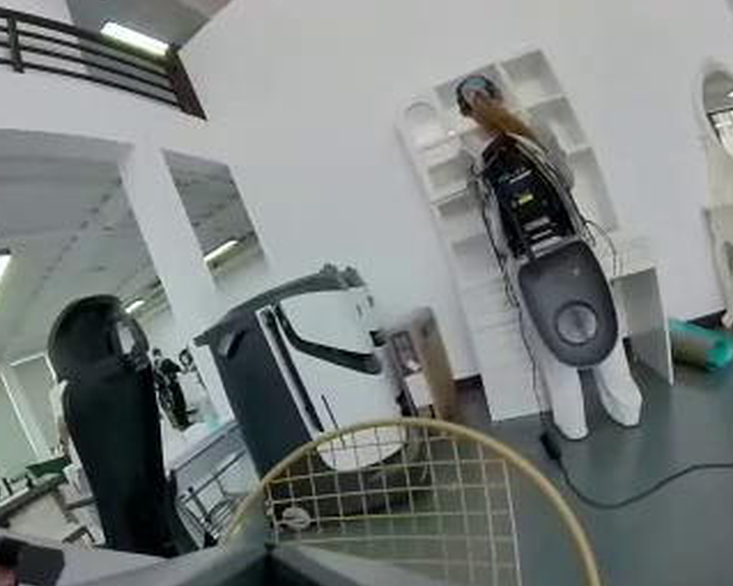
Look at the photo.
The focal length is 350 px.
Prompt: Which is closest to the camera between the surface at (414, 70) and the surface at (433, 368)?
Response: The surface at (433, 368)

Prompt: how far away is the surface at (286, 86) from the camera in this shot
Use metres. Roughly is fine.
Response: 2.5 m

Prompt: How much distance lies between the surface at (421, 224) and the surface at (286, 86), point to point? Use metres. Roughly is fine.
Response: 1.4 m

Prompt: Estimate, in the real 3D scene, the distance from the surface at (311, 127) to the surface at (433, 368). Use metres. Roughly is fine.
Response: 1.8 m

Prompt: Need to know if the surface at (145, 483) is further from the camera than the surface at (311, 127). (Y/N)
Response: N

